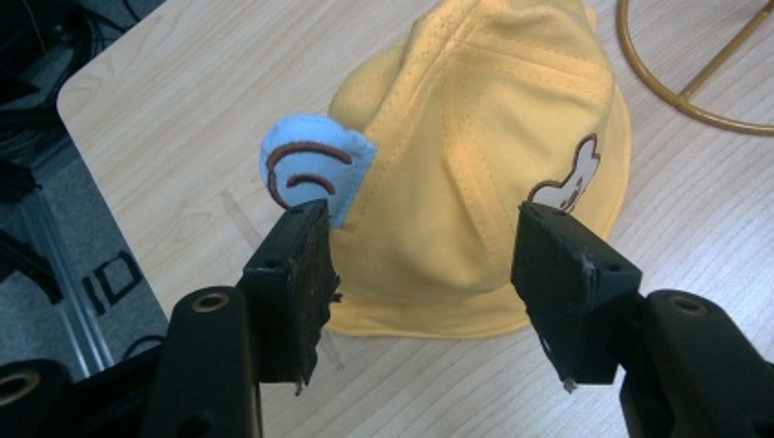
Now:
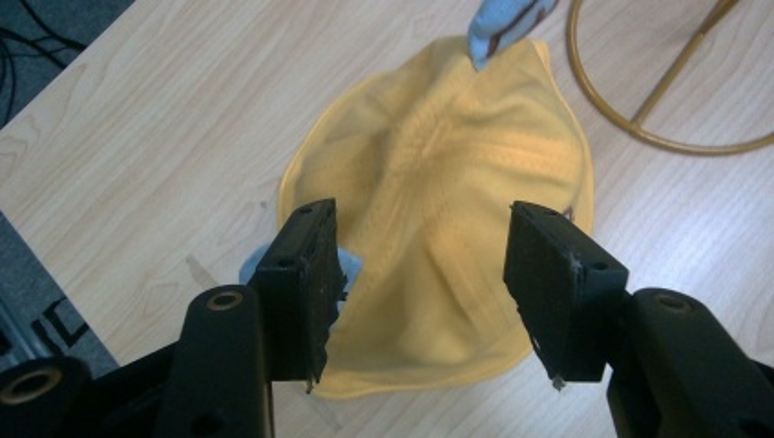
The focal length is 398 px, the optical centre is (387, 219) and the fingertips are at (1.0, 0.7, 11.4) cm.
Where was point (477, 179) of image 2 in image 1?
[500, 94]
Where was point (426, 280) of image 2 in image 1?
[439, 186]
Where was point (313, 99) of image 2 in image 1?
[359, 56]
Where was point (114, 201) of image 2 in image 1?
[166, 135]
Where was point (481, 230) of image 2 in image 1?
[499, 147]
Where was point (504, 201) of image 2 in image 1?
[526, 119]
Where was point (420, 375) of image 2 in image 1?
[430, 317]
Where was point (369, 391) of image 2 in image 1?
[377, 332]
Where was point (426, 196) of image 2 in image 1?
[447, 101]
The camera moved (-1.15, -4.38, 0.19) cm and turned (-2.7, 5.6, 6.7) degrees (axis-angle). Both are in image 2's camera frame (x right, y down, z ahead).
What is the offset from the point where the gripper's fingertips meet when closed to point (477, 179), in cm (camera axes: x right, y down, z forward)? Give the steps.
Match in image 1: (500, 94)
Lens distortion: small
With the camera's turn undone = (500, 94) rotated by (2.7, -5.6, -6.7) degrees = (444, 66)
Disparity in y = 66 - 179 = -113 px
Pixels from centre = 66 - 219 = -153 px
Depth = (focal length * move down - pixels from centre * move ahead) / disparity = (398 * (-4.38) - (-153) * 0.19) / (-113) = (-1743.24 - (-29.07)) / (-113) = -1714.17 / (-113) = 15.2 cm
Right of the camera = (x - centre x) * depth / focal length = (477 - 387) * 15.2 / 398 = 3.4 cm
Down from the camera = (y - centre y) * depth / focal length = (179 - 219) * 15.2 / 398 = -1.5 cm
Offset = (right, down, depth) - fingertips = (3.4, -1.5, 15.2) - (1.0, 0.7, 11.4) = (2.4, -2.2, 3.8) cm
Between the fingers? no
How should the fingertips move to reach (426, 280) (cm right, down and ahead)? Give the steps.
Match in image 1: (439, 186)
Lens distortion: small
With the camera's turn undone = (439, 186) rotated by (2.7, -5.6, -6.7) degrees = (395, 164)
Disparity in y = 164 - 280 = -116 px
Pixels from centre = 164 - 219 = -55 px
Depth = (focal length * move down - pixels from centre * move ahead) / disparity = (398 * (-4.38) - (-55) * 0.19) / (-116) = (-1743.24 - (-10.45)) / (-116) = -1732.79 / (-116) = 14.9 cm
Right of the camera = (x - centre x) * depth / focal length = (426 - 387) * 14.9 / 398 = 1.5 cm
Down from the camera = (y - centre y) * depth / focal length = (280 - 219) * 14.9 / 398 = 2.3 cm
Offset = (right, down, depth) - fingertips = (1.5, 2.3, 14.9) - (1.0, 0.7, 11.4) = (0.5, 1.6, 3.5) cm
Between the fingers? no
